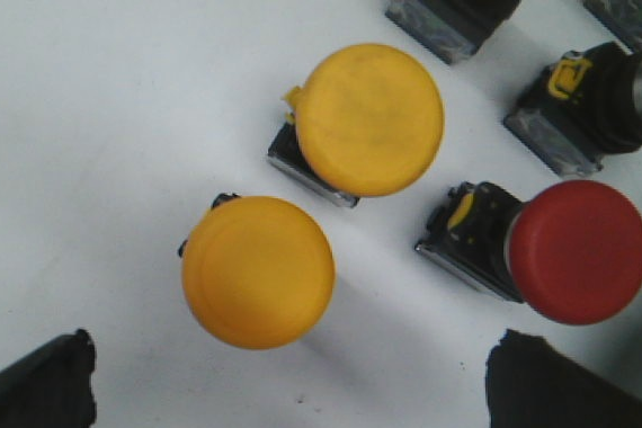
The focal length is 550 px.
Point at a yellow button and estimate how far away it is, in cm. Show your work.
Location: (257, 276)
Opposite edges: (183, 273), (335, 273)
Span in pixels = 335 − 183 = 152 px
True span ≈ 3.8 cm
Depth = focal length × true span ÷ span in pixels = 550 × 3.8 ÷ 152 = 13.8 cm
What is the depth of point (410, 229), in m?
0.216
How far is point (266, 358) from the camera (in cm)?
21.1
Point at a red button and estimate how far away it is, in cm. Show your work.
Location: (580, 239)
Opposite edges: (579, 180), (579, 323)
Span in pixels = 323 − 180 = 143 px
True span ≈ 3.8 cm
Depth = focal length × true span ÷ span in pixels = 550 × 3.8 ÷ 143 = 14.6 cm
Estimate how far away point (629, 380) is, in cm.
23.1
